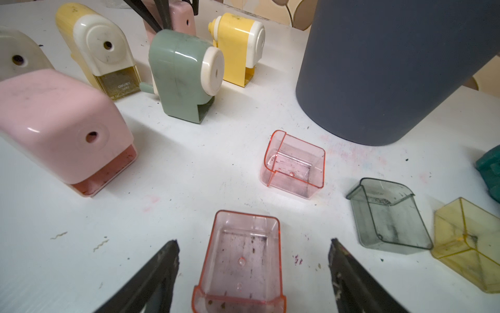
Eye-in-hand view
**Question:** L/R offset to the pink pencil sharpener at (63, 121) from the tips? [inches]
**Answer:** 5.0 in to the left

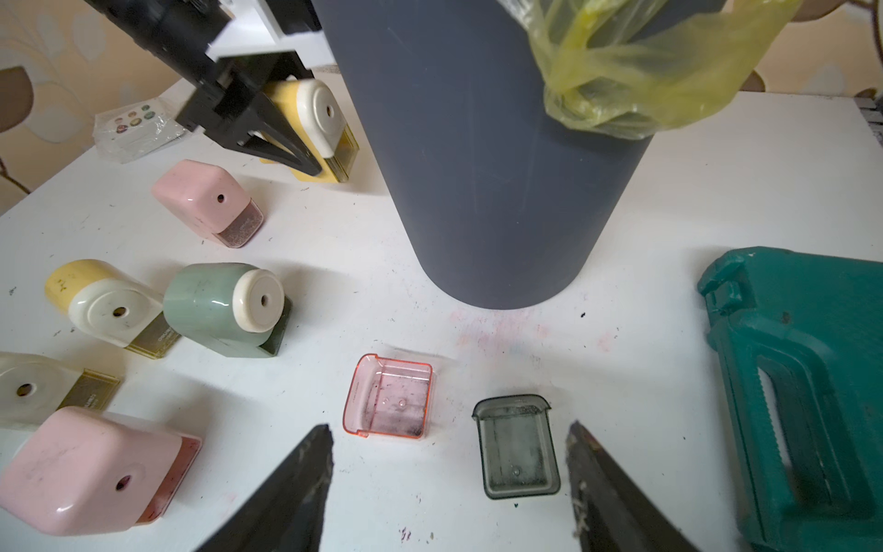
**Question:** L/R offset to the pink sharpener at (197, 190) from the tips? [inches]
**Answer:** 10.3 in to the left

